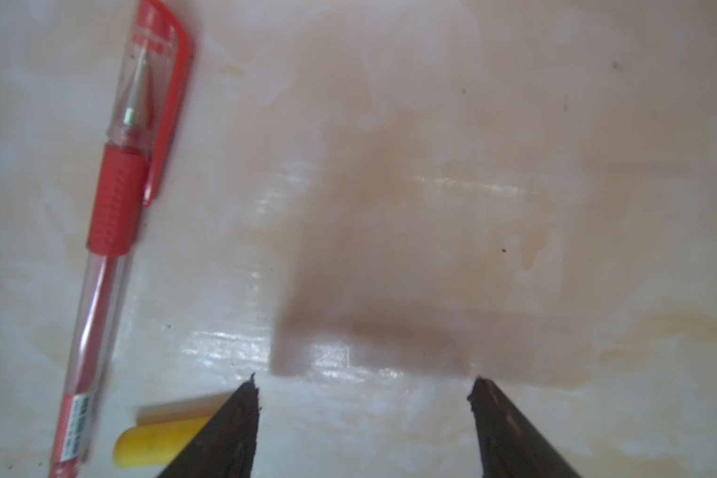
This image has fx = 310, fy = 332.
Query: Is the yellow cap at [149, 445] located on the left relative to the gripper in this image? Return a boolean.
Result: true
